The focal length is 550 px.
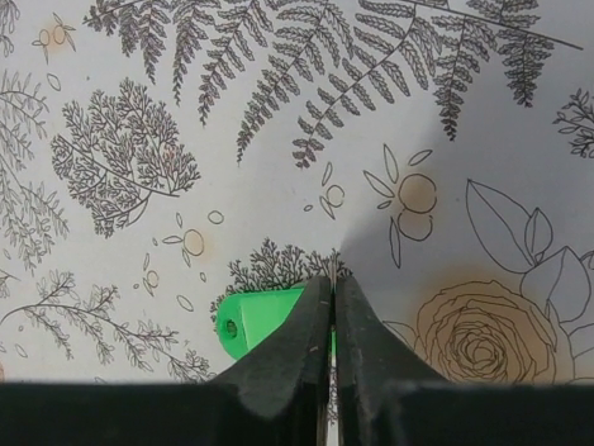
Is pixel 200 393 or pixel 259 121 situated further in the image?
pixel 259 121

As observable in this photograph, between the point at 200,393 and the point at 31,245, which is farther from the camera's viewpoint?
the point at 31,245

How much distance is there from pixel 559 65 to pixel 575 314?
0.188ft

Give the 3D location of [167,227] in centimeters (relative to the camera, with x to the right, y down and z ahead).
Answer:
(-4.4, 0.1, 19.2)

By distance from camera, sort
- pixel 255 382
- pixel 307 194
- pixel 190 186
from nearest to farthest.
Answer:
pixel 255 382, pixel 307 194, pixel 190 186

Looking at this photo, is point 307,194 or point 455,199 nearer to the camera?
point 455,199

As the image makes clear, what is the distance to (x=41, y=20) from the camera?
212 millimetres

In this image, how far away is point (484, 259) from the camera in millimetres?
133

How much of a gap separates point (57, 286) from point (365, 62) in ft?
0.530

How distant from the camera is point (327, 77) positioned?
14.9 cm

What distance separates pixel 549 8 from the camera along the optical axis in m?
0.116

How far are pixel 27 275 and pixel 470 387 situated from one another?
246 mm

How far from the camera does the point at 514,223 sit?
0.419 ft

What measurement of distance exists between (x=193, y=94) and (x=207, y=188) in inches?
1.18

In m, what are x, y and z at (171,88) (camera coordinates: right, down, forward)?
(-0.040, -0.044, 0.181)

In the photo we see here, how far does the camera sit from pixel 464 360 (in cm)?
14.0

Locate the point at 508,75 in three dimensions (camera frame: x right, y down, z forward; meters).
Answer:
(0.049, -0.034, 0.123)

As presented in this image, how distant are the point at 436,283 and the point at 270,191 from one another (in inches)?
2.23

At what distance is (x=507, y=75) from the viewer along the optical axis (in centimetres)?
12.3

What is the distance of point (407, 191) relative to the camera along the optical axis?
14.2cm

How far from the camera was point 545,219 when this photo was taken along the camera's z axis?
0.406ft

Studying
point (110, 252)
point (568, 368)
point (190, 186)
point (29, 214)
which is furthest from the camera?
point (29, 214)

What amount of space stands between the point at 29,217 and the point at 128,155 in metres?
0.068
